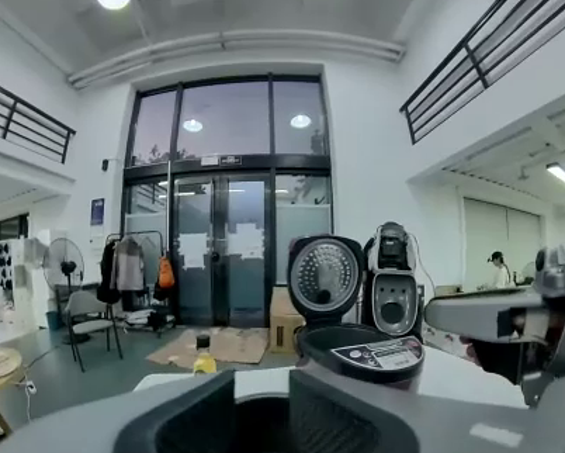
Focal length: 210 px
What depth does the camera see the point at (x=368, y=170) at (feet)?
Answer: About 10.3 ft
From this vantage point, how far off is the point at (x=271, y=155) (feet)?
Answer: About 10.9 ft
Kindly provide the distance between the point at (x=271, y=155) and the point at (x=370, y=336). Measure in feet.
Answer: About 10.3 ft
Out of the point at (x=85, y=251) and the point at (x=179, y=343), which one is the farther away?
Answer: The point at (x=85, y=251)
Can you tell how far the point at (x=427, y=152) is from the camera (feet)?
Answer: About 8.7 ft
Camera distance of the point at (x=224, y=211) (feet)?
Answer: About 10.5 ft
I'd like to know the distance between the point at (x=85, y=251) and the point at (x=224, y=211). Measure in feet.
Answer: About 8.0 ft
